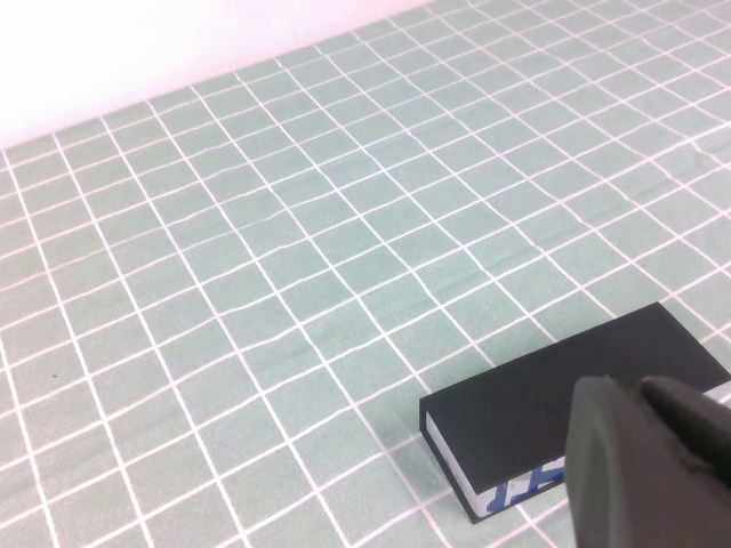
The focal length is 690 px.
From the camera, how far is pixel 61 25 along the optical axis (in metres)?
0.620

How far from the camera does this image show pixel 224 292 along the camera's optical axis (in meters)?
0.531

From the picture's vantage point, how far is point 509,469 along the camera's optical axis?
0.358m

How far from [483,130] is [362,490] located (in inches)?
14.62

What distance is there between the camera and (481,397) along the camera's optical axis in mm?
385

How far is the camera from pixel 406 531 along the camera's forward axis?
15.70 inches

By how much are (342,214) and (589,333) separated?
9.69 inches

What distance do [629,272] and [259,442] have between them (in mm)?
295

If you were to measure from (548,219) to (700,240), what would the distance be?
113 mm

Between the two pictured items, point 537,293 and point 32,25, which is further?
point 32,25

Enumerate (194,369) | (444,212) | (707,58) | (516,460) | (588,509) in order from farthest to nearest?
(707,58) → (444,212) → (194,369) → (516,460) → (588,509)

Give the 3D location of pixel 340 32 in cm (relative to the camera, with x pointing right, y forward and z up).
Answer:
(-2.3, 77.9, 28.7)

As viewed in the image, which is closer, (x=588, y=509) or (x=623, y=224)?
(x=588, y=509)

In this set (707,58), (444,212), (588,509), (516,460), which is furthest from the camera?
(707,58)

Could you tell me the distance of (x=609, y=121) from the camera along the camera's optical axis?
0.641 m

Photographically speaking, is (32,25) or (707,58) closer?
(32,25)

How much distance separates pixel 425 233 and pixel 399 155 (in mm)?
106

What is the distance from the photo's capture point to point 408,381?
0.465 metres

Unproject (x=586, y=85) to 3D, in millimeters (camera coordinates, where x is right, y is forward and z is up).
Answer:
(220, 683, 200)

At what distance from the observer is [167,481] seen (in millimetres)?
429

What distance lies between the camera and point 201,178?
2.053 feet

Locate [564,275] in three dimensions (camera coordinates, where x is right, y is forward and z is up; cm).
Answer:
(15.2, 51.9, 1.0)

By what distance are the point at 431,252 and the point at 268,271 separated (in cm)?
12.8
